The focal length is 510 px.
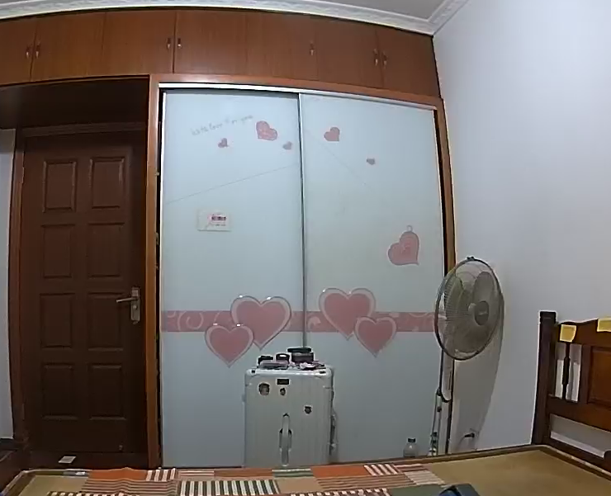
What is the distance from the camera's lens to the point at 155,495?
1214 mm

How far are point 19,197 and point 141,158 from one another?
794 millimetres

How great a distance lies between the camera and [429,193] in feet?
8.728

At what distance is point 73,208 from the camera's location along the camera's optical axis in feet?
9.291

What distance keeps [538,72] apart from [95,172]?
2.463 meters

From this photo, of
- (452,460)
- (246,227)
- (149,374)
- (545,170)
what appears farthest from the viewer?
(246,227)

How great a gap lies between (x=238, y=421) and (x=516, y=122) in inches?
74.31

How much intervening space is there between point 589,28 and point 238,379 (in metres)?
2.159

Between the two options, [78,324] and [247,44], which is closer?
[247,44]

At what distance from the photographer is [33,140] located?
2828 millimetres

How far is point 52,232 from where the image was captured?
2784mm

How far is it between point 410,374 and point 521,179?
3.668ft

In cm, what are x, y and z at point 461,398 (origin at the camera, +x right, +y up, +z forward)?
(80.3, -71.4, 238.6)

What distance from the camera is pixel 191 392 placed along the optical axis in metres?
2.269

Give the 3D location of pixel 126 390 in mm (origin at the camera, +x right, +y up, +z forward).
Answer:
(-1038, -821, 2746)

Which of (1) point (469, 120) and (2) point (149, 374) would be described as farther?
(1) point (469, 120)

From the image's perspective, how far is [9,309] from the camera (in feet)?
8.657

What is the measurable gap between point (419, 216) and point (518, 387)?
102.1 centimetres

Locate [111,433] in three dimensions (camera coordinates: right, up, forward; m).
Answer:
(-1.131, -1.079, 2.687)

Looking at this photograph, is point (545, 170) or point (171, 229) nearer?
point (545, 170)

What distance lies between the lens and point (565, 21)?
1665 millimetres

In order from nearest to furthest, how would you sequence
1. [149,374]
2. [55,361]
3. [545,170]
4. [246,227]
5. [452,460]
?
1. [452,460]
2. [545,170]
3. [149,374]
4. [246,227]
5. [55,361]

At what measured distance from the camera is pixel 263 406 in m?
1.971
